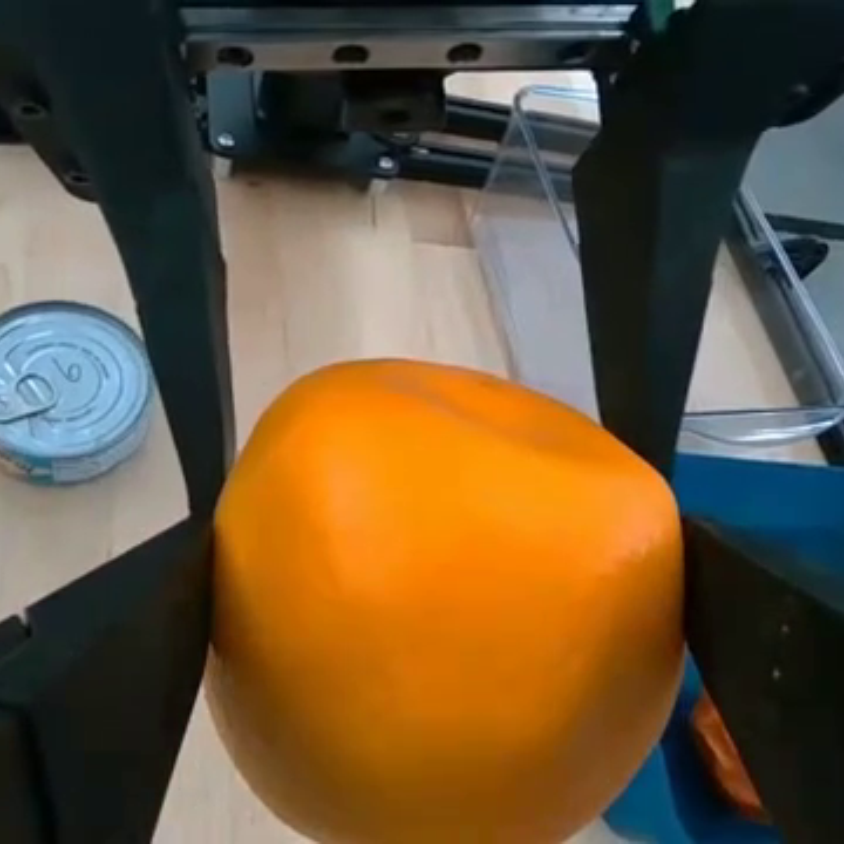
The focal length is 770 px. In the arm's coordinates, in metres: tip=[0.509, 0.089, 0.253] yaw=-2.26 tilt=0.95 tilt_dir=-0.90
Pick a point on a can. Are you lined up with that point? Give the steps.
Can: pixel (52, 373)
Spot straight below the gripper: (452, 546)
Error right in the picture ≈ -0.105 m
Error up in the picture ≈ 0.164 m
Picture right, in the arm's axes = (cos(yaw), sin(yaw)) = (cos(-2.26), sin(-2.26)) = (-0.636, -0.772)
Picture up, in the arm's axes = (-sin(yaw), cos(yaw)) = (0.772, -0.636)
Move = error right × picture right + error up × picture up = -0.105 × (-0.636, -0.772) + 0.164 × (0.772, -0.636) = (0.193, -0.023) m
Target = tip + move = (0.509, 0.089) + (0.193, -0.023) = (0.702, 0.066) m
Length of the move = √(0.193² + (-0.023)²) = 0.194 m
Lined up (within 0.02 m)? 0.194 ≥ 0.02, so no
